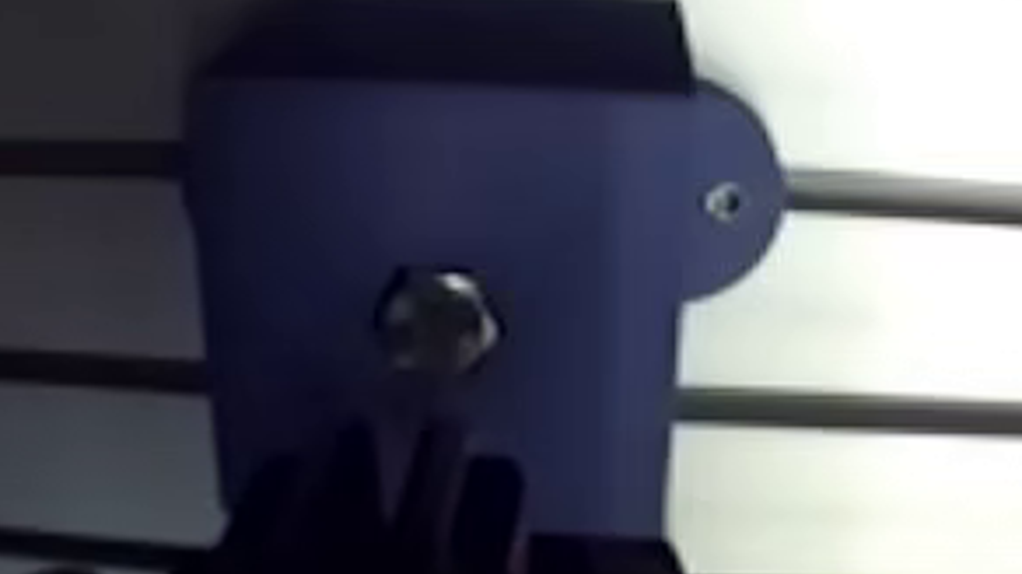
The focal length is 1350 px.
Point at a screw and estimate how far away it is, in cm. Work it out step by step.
Location: (439, 323)
Opposite edges: (379, 323), (498, 323)
Apparent size = 498 - 379 = 119 px
Actual size: about 1.8 cm
Distance from the camera = focal length * actual size / apparent size = 1350 * 1.8 / 119 = 20.4 cm
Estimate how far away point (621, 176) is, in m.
0.192
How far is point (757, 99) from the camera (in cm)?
25.7
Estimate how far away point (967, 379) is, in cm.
28.5
